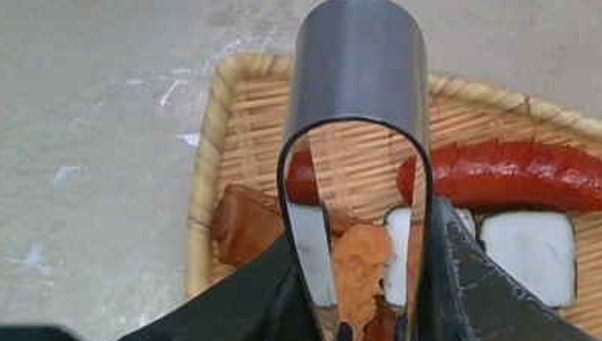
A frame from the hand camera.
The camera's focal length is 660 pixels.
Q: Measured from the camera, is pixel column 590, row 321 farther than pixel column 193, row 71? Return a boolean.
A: False
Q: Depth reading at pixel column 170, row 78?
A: 33.2 cm.
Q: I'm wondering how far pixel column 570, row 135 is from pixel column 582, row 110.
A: 5.7 cm.
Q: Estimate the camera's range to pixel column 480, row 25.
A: 33.3 cm.
